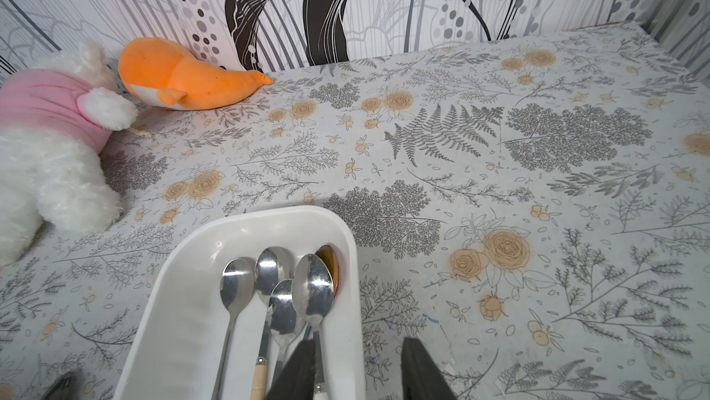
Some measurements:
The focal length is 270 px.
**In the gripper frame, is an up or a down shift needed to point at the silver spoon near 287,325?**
Down

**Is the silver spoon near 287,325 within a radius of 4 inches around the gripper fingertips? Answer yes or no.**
No

